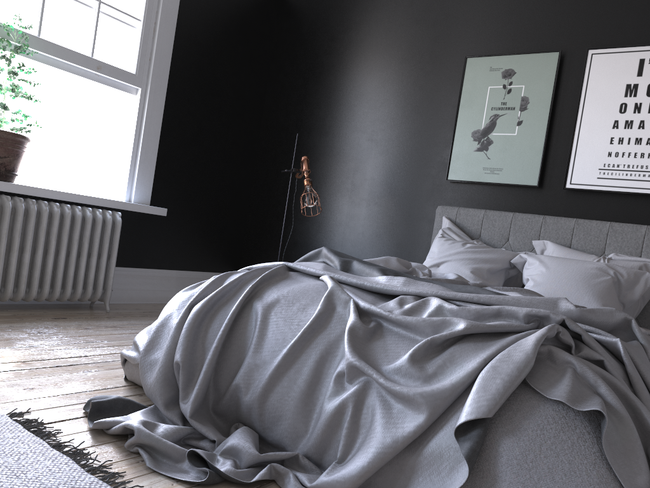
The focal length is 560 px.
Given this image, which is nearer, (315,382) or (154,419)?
(315,382)

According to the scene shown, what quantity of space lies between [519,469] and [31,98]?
3.85 m

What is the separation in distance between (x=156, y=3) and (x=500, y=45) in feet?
9.71

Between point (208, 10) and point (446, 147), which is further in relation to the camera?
point (208, 10)

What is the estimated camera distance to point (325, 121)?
18.8 ft

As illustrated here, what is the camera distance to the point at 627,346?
1945mm

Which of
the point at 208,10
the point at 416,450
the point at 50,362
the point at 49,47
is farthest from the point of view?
the point at 208,10

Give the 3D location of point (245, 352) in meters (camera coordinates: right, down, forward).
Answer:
(-0.33, 0.40, 2.33)

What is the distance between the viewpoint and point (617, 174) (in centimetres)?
408

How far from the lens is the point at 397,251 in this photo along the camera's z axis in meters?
5.15

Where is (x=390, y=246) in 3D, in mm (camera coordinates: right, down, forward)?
(601, -78, 5195)

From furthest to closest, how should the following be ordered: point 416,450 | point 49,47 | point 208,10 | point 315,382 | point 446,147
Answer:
point 208,10 → point 446,147 → point 49,47 → point 315,382 → point 416,450

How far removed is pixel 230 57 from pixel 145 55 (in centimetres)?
112

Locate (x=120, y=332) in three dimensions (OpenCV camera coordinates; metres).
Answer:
(-1.43, 0.54, 3.94)

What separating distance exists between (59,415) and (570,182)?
3.74 meters

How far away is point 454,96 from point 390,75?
72 centimetres

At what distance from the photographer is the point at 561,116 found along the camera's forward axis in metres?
4.39

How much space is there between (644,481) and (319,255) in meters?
1.91

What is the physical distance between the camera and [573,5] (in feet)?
14.4

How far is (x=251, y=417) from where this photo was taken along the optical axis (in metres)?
2.21

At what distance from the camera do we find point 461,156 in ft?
15.7

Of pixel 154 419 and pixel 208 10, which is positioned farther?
pixel 208 10

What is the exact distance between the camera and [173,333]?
7.91ft
